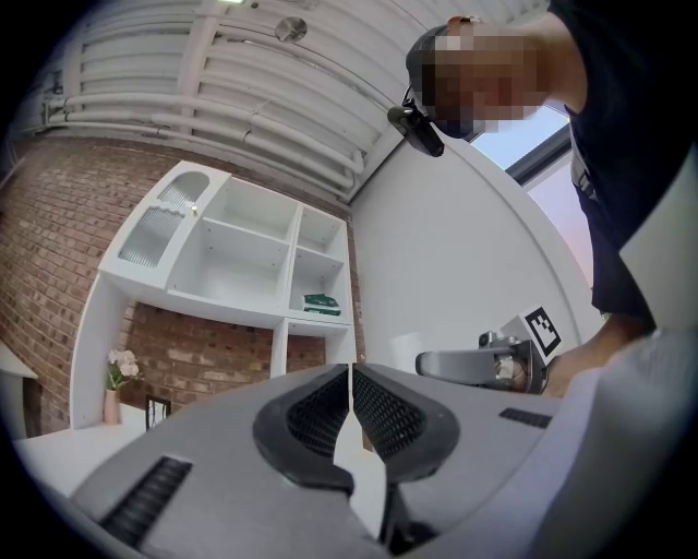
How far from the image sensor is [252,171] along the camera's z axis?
117.7cm

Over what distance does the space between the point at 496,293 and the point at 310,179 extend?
1569 mm

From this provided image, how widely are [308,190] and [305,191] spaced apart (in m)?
0.024

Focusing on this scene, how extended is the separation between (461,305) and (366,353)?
0.677 metres

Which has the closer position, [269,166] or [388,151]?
[269,166]

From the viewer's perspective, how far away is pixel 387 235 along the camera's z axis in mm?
1172

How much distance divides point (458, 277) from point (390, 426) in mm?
809

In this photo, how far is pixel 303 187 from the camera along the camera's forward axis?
56.20 inches

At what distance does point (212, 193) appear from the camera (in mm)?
553

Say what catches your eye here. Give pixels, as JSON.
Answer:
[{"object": "brick wall", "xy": [44, 250]}]

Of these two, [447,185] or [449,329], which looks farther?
[447,185]

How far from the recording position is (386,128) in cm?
125.9

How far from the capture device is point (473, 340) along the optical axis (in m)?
0.580

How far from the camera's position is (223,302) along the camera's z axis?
17.88 inches

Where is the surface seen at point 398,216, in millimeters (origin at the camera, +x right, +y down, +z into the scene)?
(344, -459, 1123)

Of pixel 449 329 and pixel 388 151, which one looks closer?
pixel 449 329

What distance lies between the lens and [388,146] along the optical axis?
49.40 inches

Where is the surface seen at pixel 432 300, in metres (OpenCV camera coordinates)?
(0.417, 0.106, 0.790)
